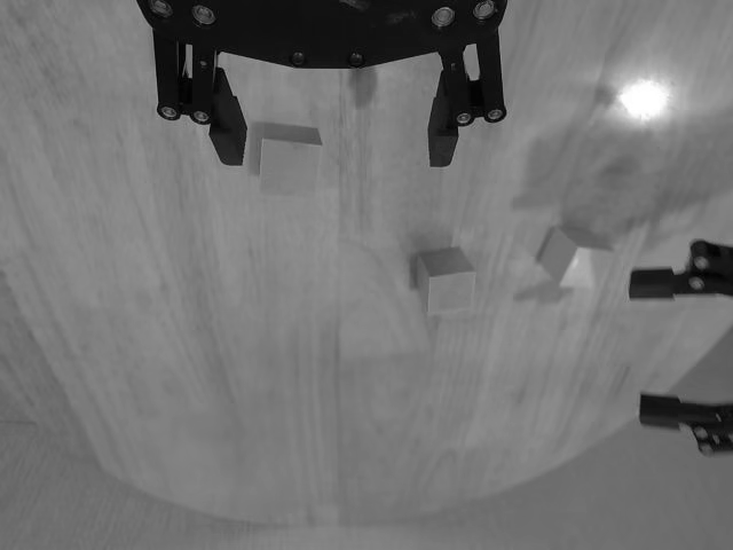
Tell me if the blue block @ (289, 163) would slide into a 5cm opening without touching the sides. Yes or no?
yes

